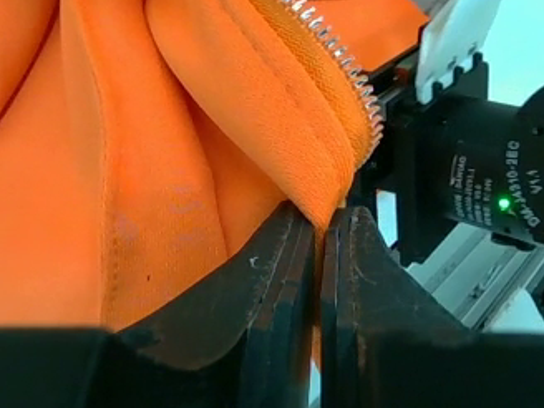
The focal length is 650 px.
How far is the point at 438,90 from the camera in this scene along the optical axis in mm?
266

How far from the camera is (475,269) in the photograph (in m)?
0.475

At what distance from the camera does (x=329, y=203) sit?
129 mm

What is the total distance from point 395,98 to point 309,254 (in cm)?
15.8

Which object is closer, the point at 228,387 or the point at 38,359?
the point at 38,359

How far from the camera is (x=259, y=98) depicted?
12.9 centimetres

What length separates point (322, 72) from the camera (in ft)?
0.425

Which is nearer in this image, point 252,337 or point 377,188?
point 252,337

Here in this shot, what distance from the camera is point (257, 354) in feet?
0.266

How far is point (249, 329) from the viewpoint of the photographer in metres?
0.083

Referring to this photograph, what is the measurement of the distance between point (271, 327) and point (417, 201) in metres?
0.198

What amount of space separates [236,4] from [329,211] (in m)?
0.046

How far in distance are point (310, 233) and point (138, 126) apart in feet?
0.181

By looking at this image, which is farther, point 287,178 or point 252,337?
point 287,178

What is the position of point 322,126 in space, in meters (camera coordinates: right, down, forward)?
(0.010, -0.015, 0.128)

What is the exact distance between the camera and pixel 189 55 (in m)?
0.138

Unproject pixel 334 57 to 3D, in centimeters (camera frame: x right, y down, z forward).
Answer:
(1.3, -3.0, 12.9)

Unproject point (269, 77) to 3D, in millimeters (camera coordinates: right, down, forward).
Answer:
(0, -25, 128)

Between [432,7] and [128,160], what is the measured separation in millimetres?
148

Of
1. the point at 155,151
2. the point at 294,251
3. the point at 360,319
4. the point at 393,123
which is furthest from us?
the point at 393,123

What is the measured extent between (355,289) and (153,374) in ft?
0.168

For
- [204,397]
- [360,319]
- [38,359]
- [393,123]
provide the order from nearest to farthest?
1. [38,359]
2. [204,397]
3. [360,319]
4. [393,123]

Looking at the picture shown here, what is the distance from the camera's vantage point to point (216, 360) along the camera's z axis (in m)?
0.064
